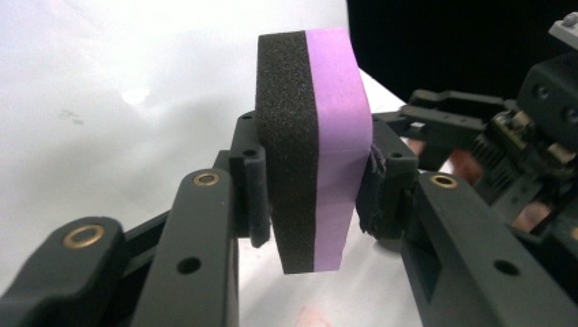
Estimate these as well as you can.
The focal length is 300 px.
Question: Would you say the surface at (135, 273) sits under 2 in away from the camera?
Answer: no

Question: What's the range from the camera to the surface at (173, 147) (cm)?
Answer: 17.1 cm

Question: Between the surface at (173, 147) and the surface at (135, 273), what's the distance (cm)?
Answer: 12.0 cm

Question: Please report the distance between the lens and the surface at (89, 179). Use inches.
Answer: 5.4 in

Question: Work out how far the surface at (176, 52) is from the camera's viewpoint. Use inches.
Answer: 6.5 in

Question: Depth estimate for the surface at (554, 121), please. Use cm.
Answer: 15.6 cm

